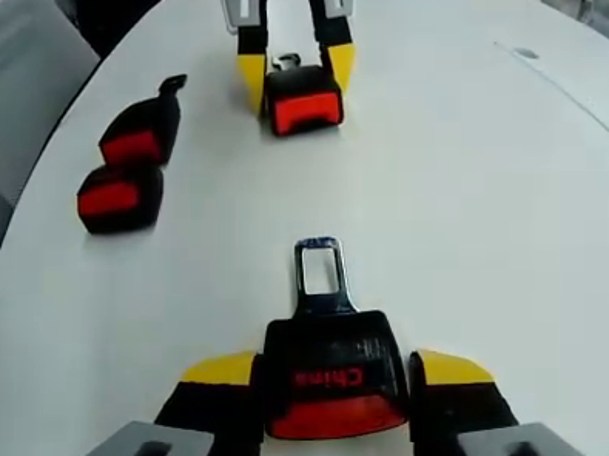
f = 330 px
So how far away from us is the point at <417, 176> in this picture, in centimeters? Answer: 21.6 centimeters
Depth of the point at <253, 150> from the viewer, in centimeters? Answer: 25.0 centimeters
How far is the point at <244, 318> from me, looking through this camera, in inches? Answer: 6.5 inches
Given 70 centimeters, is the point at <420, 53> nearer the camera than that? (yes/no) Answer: Yes
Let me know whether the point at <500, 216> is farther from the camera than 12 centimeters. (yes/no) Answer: Yes
